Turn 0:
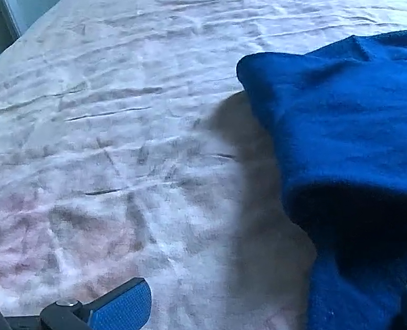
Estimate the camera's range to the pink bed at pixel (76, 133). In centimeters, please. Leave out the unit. 26.9
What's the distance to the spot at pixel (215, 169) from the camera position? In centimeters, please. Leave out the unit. 21.1
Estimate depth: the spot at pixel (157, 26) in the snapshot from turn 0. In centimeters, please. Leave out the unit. 38.8
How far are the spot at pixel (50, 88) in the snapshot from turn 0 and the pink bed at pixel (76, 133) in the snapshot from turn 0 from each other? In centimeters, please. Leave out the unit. 9.8
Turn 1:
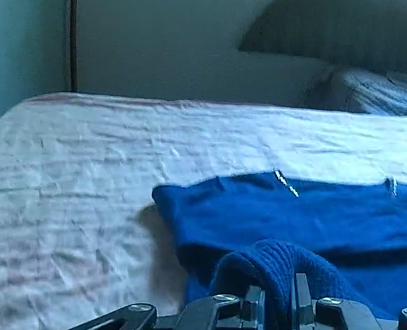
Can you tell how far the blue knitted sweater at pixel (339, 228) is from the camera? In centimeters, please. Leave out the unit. 42.6
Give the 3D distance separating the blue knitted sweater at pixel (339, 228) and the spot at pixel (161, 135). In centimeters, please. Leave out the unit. 35.5
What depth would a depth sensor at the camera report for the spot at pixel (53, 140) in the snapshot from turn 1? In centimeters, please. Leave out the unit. 62.8
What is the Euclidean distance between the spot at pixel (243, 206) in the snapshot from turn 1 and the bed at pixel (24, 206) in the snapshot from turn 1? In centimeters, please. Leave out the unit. 27.3
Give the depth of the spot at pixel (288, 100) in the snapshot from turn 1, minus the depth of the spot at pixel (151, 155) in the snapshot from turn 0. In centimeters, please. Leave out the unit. 138.5
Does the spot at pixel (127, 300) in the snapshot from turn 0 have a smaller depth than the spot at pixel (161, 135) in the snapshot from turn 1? yes
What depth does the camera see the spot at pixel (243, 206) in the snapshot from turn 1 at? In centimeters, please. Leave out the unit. 44.7
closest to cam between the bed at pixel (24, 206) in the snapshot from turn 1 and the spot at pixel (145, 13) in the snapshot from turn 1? bed at pixel (24, 206) in the snapshot from turn 1
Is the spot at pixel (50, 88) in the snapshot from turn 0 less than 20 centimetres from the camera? no
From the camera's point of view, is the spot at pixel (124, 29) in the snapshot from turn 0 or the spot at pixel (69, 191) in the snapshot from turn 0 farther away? spot at pixel (124, 29) in the snapshot from turn 0
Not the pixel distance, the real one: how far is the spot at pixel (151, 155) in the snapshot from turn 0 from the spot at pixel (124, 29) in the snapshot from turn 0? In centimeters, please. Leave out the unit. 22.7
